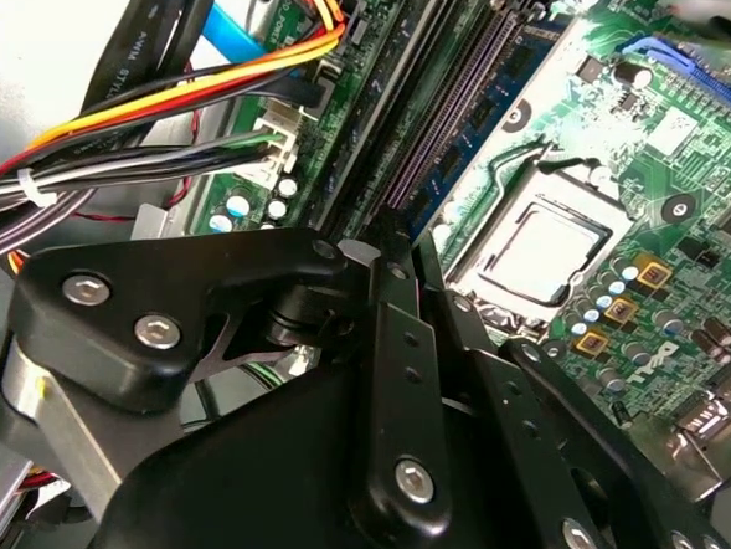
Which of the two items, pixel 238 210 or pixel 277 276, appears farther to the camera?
pixel 238 210

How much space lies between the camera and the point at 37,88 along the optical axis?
16.8 centimetres

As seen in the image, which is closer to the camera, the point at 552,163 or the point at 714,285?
the point at 552,163

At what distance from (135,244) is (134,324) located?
0.83 inches

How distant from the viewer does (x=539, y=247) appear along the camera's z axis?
0.590 ft

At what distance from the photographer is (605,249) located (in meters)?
0.18

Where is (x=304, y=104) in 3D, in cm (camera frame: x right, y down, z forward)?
(-1.6, -4.3, 12.6)

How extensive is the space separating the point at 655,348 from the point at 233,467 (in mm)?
209

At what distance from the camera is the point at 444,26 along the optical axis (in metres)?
0.14

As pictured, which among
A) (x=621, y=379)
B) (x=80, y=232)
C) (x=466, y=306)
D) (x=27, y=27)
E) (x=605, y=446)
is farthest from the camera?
(x=621, y=379)

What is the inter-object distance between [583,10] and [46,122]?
18.2cm

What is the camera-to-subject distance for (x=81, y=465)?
0.223 feet

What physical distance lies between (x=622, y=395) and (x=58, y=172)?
237 millimetres

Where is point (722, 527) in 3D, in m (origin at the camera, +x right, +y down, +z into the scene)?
(0.132, 0.093, 0.181)

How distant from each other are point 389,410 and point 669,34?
13.3cm

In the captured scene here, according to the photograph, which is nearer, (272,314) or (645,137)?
(272,314)

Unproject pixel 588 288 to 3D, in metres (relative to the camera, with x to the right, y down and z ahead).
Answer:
(0.087, 0.006, 0.192)

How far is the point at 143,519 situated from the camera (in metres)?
0.05

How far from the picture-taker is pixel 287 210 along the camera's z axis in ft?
0.54

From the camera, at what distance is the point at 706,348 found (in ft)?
0.69

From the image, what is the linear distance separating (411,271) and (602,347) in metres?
0.12

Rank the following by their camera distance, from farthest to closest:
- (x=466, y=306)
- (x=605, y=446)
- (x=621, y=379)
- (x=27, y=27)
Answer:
(x=621, y=379), (x=27, y=27), (x=466, y=306), (x=605, y=446)

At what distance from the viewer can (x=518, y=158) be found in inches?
6.52
